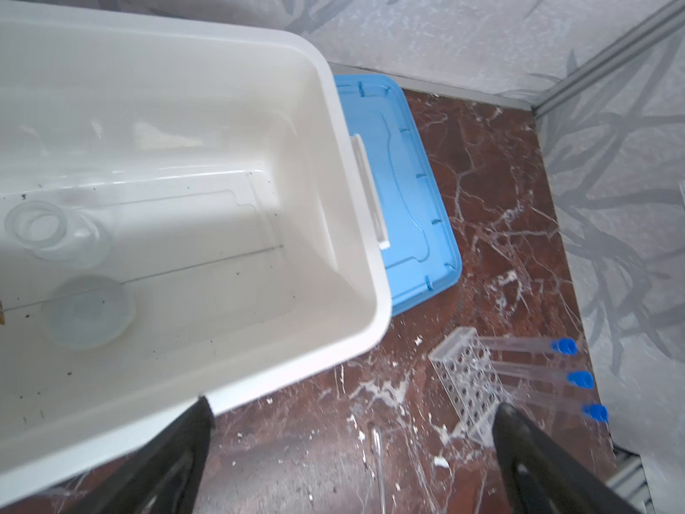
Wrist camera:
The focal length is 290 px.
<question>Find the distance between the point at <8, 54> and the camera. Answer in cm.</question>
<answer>17.6 cm from the camera.</answer>
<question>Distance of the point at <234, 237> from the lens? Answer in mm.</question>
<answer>350 mm, roughly.</answer>
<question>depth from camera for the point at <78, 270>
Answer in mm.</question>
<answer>Maybe 292 mm.</answer>
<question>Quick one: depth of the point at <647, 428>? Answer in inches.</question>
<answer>Its depth is about 21.7 in.</answer>
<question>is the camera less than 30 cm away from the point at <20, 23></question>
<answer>yes</answer>
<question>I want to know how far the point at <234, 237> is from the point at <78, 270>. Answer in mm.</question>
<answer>Estimated: 147 mm.</answer>
